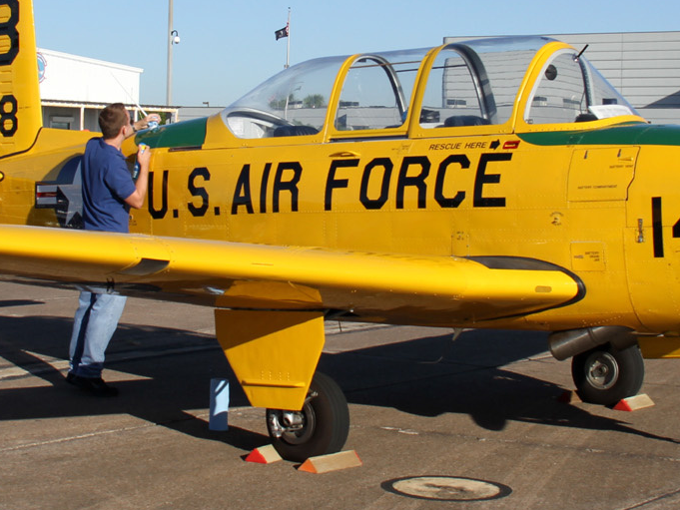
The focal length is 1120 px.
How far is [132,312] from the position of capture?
11.3 metres

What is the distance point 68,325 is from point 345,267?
5.76 metres

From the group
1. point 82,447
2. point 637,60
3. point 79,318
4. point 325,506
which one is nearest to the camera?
point 325,506

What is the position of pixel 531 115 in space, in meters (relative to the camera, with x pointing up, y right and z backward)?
(0.71, 0.97, -5.67)

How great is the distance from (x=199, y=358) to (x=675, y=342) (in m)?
3.91

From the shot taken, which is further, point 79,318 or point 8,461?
point 79,318

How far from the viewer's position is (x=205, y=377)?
774 centimetres

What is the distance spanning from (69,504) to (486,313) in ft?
6.96

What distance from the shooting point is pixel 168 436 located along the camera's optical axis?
235 inches

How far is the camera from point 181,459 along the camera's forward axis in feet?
17.9

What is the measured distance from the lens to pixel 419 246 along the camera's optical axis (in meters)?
5.79

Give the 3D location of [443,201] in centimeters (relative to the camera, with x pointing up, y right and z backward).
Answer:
(28, 53, -571)

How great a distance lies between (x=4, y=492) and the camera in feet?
15.8

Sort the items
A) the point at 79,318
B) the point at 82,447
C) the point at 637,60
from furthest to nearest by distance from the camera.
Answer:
the point at 637,60 > the point at 79,318 > the point at 82,447

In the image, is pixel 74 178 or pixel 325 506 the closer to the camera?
pixel 325 506

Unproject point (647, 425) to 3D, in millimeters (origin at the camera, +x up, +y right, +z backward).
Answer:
(-956, 1729, -6395)

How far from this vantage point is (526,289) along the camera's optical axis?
513 cm

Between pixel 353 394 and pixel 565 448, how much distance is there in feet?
5.79

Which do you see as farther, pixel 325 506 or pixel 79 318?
pixel 79 318

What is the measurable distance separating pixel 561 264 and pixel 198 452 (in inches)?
79.2

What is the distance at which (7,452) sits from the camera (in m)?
5.52

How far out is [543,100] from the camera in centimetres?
571

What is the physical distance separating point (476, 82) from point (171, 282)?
6.63ft
